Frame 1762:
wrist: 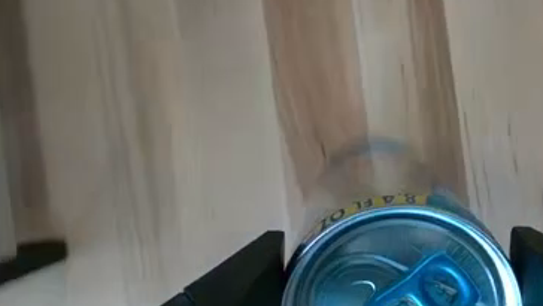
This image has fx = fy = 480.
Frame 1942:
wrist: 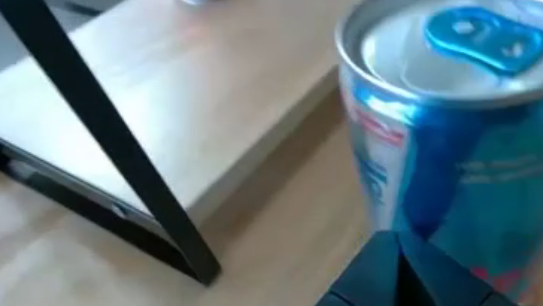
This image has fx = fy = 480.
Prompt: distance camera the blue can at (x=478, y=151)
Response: 8.3 centimeters

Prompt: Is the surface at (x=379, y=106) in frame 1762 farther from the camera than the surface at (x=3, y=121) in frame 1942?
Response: no

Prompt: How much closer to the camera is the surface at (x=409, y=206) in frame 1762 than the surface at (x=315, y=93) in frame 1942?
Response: 15.6 centimeters

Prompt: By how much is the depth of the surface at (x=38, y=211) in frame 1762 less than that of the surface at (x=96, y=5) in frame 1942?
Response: 261.0 centimeters

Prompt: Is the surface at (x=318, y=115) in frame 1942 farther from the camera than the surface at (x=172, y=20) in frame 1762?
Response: yes

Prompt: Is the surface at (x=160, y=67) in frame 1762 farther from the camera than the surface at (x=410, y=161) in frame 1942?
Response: yes

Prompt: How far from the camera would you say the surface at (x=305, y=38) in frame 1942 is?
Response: 28.4 centimeters

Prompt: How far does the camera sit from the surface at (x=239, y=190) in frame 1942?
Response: 26.7 centimeters

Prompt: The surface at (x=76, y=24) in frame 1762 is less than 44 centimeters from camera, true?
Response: yes

